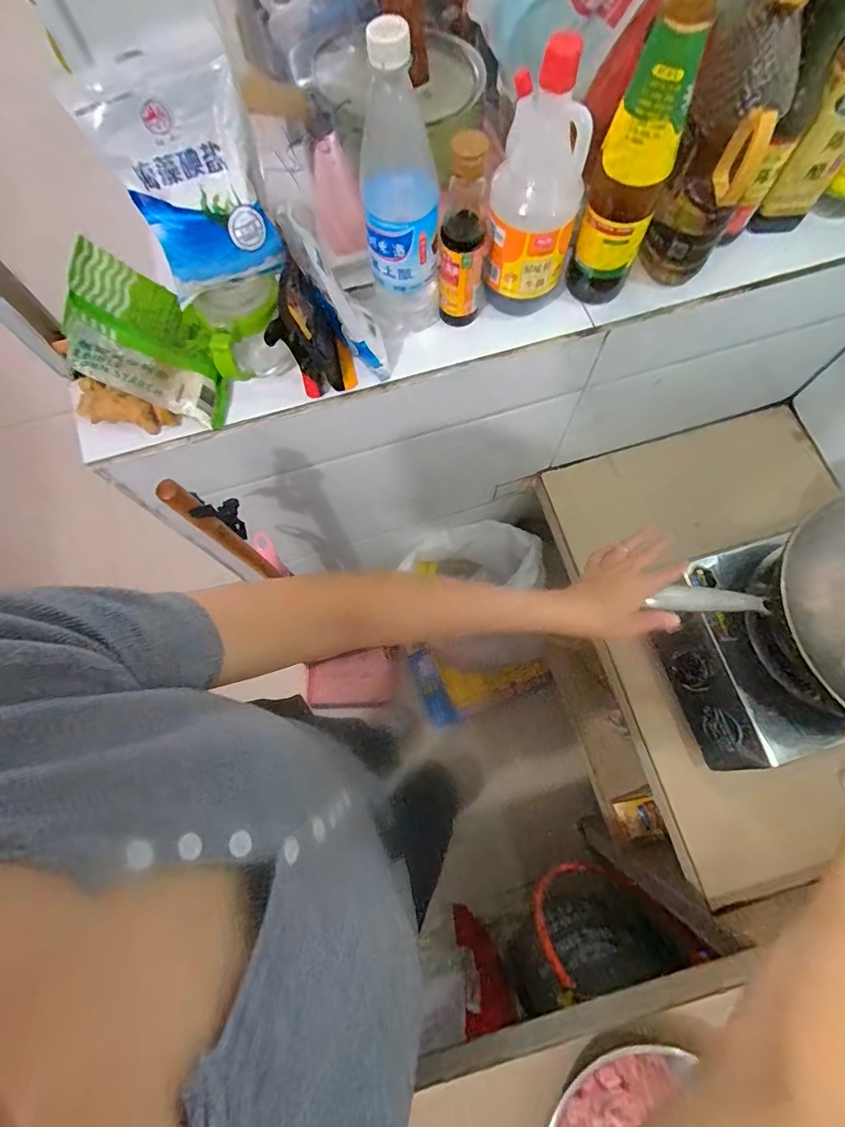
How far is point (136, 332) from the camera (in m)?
0.473
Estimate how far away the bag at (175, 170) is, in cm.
38.9
